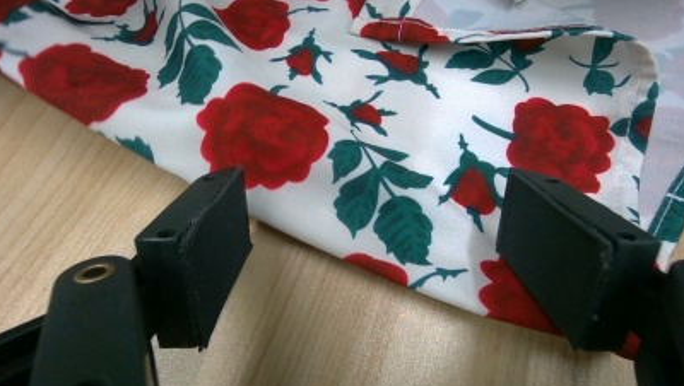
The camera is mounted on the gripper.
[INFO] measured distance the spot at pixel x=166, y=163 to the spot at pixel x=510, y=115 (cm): 12.6
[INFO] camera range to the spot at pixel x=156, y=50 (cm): 14.4
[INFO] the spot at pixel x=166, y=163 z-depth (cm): 12.6
